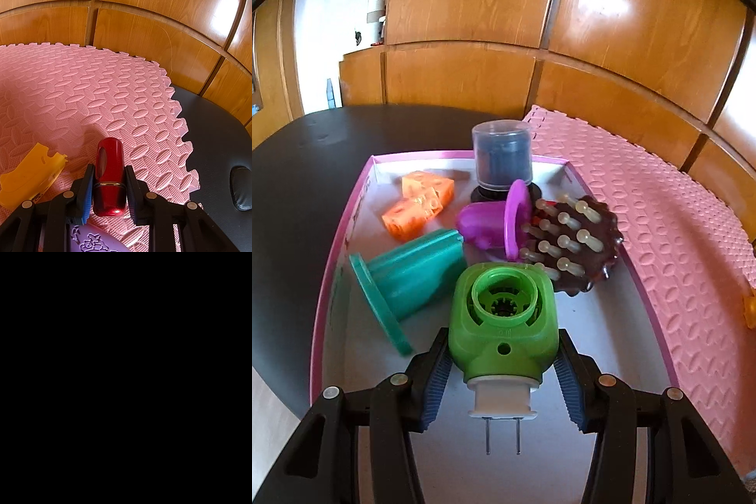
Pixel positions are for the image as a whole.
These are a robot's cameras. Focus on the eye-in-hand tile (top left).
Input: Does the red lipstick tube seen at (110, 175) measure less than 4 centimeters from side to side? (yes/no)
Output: Yes
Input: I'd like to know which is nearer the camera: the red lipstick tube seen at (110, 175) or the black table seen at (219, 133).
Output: The red lipstick tube
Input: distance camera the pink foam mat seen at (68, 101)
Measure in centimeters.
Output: 17.6 centimeters
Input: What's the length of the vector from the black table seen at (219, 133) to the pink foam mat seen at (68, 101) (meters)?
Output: 0.301 meters
